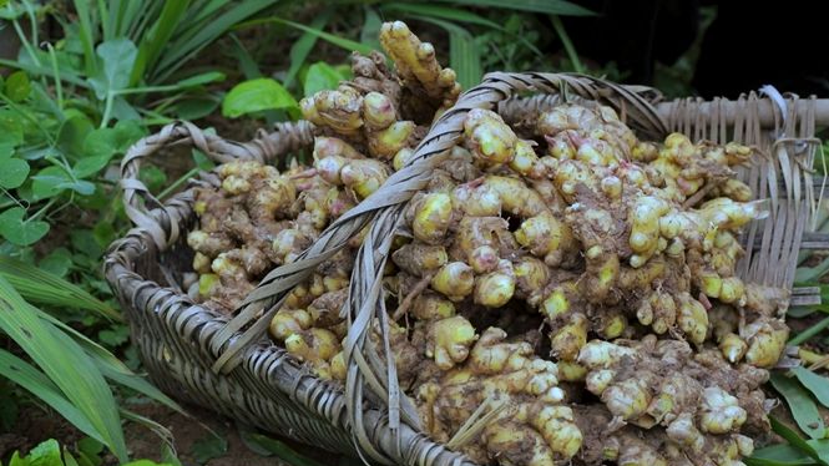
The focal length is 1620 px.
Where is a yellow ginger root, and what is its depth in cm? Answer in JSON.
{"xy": [671, 385], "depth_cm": 121.1}
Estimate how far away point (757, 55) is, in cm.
184.1
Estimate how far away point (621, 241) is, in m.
1.249
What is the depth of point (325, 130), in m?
1.362
